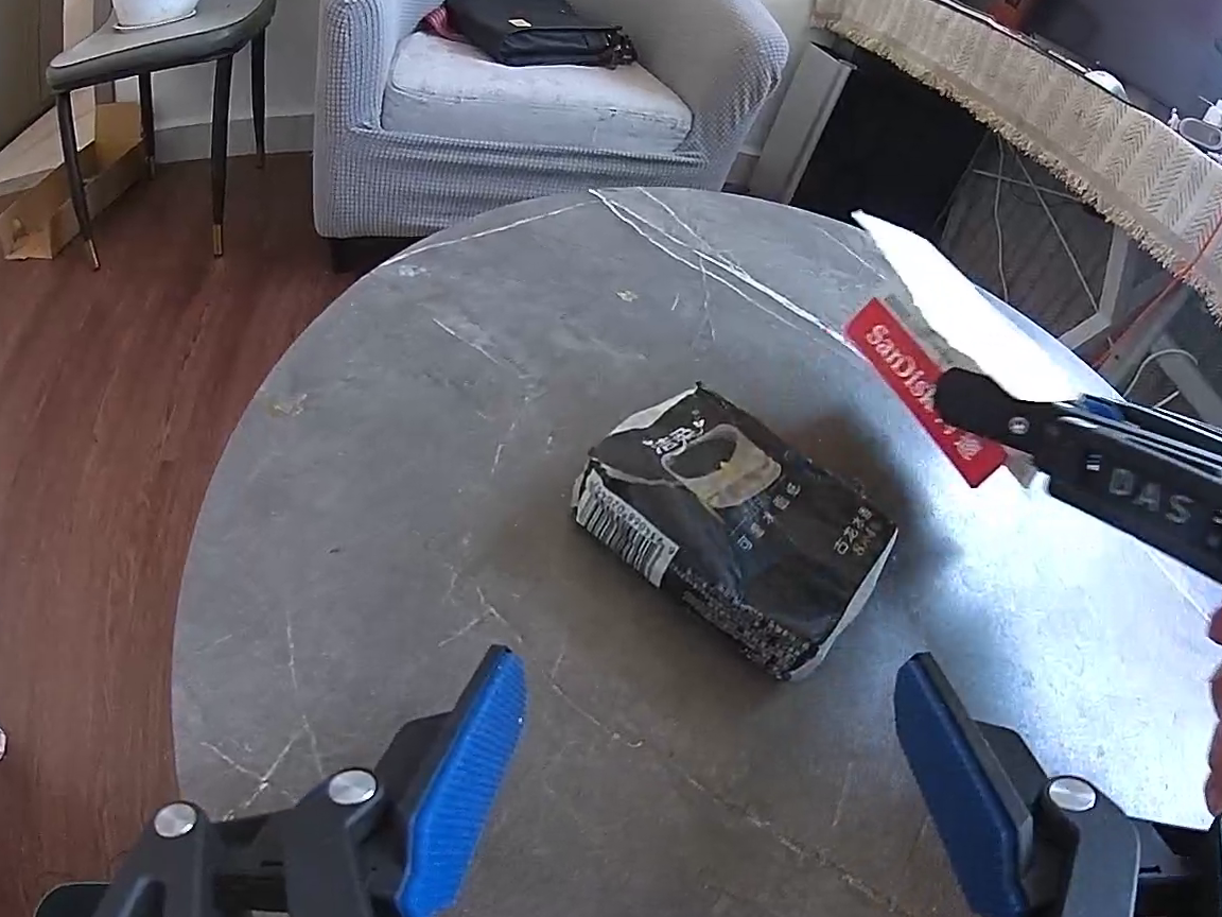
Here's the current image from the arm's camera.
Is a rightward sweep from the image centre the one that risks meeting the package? yes
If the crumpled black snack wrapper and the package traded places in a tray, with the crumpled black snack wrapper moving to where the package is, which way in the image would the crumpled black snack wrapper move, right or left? right
